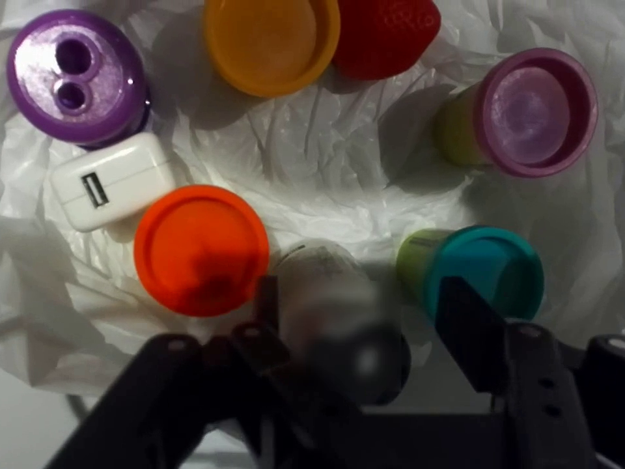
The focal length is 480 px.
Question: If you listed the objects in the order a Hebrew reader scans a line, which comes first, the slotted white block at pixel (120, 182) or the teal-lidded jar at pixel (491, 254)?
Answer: the teal-lidded jar

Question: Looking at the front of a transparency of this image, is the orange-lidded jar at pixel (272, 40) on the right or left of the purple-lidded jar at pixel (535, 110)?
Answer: left

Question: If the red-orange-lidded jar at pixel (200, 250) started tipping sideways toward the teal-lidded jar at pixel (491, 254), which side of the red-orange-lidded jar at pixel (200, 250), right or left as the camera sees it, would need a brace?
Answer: right

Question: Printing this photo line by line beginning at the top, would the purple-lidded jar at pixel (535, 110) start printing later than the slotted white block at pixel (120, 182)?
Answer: no

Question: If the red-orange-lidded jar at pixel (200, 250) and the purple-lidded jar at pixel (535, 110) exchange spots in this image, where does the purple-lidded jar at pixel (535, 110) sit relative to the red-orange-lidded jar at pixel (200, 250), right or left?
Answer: left

